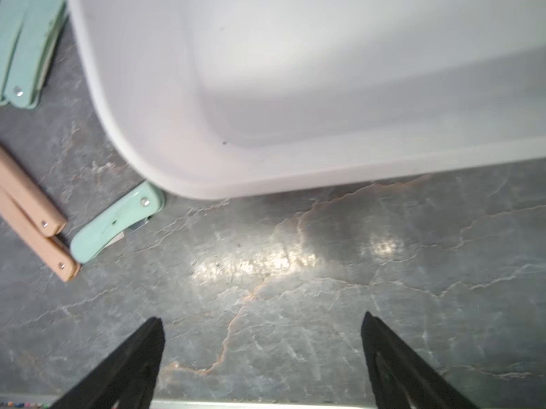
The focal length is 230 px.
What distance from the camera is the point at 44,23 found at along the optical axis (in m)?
0.147

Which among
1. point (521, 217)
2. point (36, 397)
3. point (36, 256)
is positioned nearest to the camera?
point (521, 217)

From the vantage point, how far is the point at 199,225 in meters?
0.167

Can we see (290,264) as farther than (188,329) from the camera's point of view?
No

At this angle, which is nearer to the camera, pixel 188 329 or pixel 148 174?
pixel 148 174

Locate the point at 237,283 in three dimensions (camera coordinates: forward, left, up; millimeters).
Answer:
(170, 26, -54)

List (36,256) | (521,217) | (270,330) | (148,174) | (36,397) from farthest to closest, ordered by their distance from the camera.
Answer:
(36,397) > (36,256) > (270,330) > (521,217) > (148,174)

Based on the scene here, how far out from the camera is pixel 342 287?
0.157 meters

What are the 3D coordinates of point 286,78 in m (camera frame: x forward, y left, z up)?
(0.139, -0.008, 0.070)

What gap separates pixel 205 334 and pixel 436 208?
0.180 metres

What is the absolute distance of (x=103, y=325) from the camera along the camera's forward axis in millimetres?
201

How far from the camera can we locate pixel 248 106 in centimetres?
14.6

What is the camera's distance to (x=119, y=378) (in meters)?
0.069

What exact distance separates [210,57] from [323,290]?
6.29 inches

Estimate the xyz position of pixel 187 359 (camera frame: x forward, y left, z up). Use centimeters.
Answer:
(19.1, 7.1, -12.0)

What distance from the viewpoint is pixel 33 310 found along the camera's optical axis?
0.702 ft

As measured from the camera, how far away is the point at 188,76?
0.148 m

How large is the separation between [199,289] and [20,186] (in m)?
0.165

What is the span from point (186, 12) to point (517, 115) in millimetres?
192

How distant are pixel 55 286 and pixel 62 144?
0.124m

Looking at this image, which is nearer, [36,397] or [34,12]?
[34,12]

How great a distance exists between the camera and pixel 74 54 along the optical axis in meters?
0.157

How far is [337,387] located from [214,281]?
11.3cm
